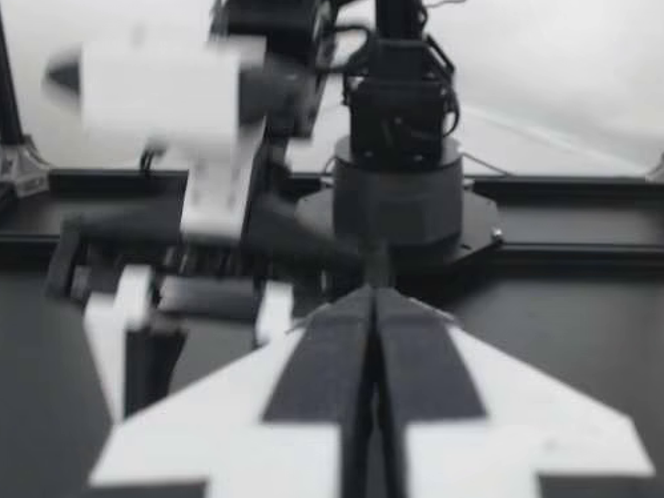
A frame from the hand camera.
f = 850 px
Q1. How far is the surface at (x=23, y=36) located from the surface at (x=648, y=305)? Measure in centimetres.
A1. 66.9 cm or so.

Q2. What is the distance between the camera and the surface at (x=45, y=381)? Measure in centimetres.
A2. About 61.9 cm from the camera.

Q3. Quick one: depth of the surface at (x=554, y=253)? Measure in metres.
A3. About 0.758 m.

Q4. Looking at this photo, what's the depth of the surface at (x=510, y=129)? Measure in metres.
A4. The depth is 0.976 m.

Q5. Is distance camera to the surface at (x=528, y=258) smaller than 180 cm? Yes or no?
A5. Yes

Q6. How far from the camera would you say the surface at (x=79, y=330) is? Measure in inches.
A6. It's about 26.7 in away.

